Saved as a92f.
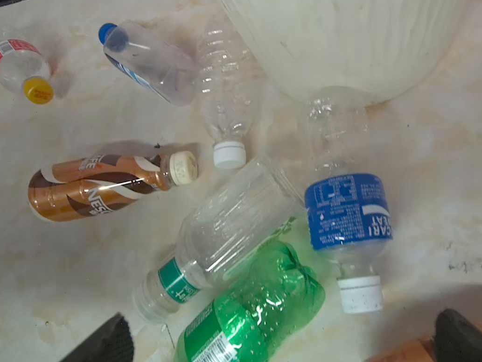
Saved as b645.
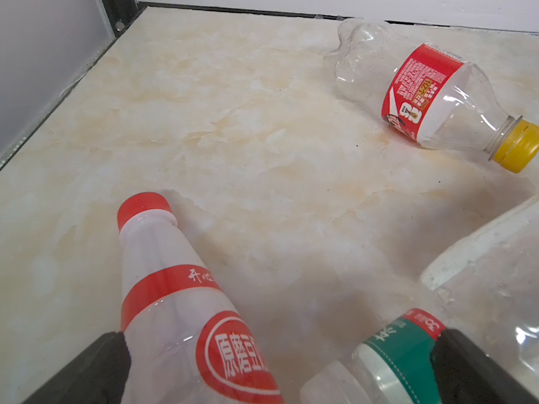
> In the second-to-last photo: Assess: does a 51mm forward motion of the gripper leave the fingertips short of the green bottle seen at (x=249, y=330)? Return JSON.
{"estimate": true}
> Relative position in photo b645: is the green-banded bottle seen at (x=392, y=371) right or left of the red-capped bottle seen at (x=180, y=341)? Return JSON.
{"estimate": "right"}
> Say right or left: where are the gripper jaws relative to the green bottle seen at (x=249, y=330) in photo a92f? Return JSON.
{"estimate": "right"}
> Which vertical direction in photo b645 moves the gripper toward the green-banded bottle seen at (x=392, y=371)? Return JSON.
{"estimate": "down"}
